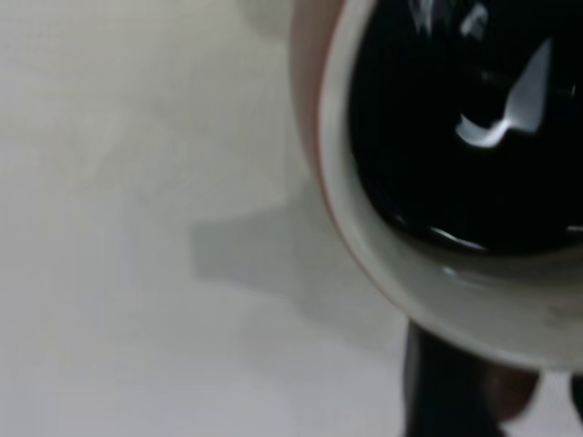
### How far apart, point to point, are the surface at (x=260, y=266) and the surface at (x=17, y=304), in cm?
9.1 cm

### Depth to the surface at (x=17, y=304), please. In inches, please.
8.1 in

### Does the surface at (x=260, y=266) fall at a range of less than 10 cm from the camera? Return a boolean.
false

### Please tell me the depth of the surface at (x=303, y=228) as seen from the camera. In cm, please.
18.8 cm

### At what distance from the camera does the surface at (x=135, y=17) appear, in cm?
16.3 cm

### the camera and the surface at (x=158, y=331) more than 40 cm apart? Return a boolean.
false

